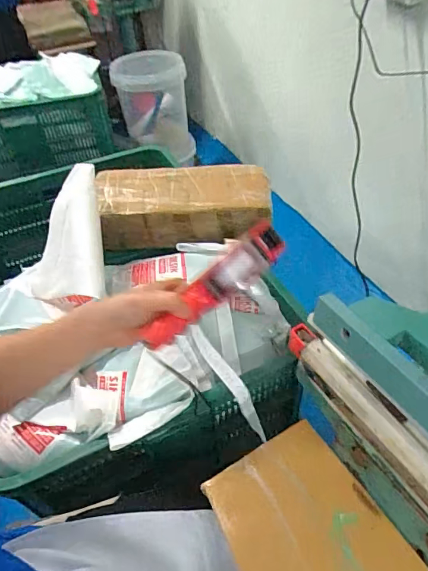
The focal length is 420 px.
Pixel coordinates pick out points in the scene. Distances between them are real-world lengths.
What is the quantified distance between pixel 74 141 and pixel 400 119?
0.939 m

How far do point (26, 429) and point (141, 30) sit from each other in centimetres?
159.2

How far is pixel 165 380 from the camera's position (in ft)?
1.903

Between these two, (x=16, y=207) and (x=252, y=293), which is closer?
(x=252, y=293)

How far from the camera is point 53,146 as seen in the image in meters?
1.383

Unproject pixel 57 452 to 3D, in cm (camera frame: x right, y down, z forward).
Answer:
(-20.5, 22.1, 55.0)

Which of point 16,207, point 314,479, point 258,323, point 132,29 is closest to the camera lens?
point 314,479

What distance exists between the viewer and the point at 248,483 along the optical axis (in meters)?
0.481

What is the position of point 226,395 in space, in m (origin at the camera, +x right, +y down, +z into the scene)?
(0.019, 0.160, 0.597)

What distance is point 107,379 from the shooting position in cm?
60.0

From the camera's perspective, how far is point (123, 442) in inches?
20.70

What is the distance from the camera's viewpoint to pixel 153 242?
0.803 metres

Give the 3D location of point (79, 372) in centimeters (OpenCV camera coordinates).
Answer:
(-20.2, 13.4, 64.8)

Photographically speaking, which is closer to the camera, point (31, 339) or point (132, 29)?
point (31, 339)

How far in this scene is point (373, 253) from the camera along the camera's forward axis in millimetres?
1415

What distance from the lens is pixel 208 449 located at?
71.0 centimetres

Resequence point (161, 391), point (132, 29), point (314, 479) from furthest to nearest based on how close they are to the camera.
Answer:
point (132, 29), point (161, 391), point (314, 479)

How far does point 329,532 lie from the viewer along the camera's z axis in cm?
43.5

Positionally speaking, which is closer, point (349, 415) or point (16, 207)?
point (349, 415)

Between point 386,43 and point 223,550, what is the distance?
124.1 cm

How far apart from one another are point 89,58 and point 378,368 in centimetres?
139.8

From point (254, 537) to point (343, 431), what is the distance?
157mm

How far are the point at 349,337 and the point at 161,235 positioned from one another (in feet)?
1.530
